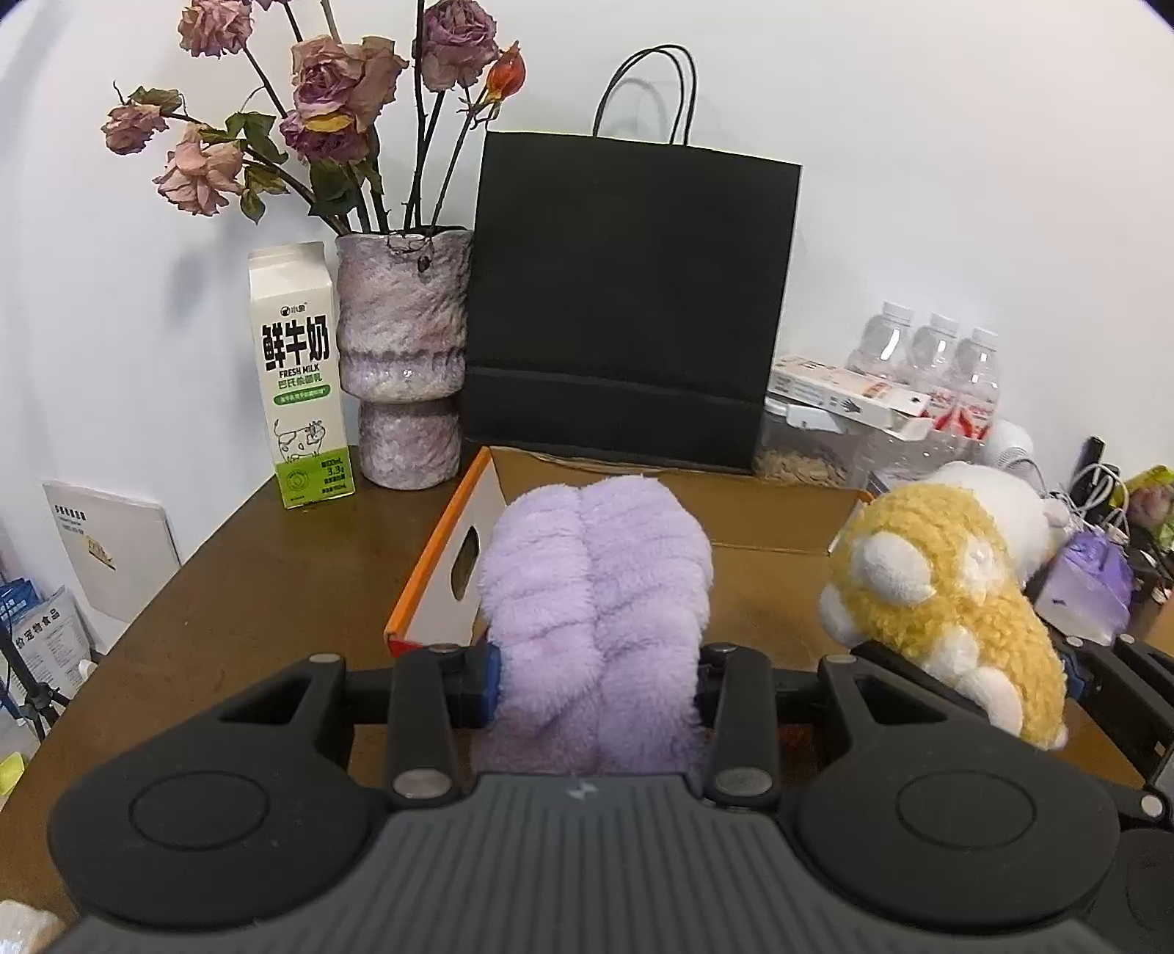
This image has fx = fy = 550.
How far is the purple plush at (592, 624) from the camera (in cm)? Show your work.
Real size ≈ 4.7 cm
Endpoints: (487, 621), (703, 629)
Size in pixels = √((703 - 487)² + (629 - 621)²) = 216 px
Distance = focal length · real size / size in pixels = 550 · 4.7 / 216 = 12.0 cm
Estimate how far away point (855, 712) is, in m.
0.07
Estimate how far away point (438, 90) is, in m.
0.29
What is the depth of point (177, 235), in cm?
49.4
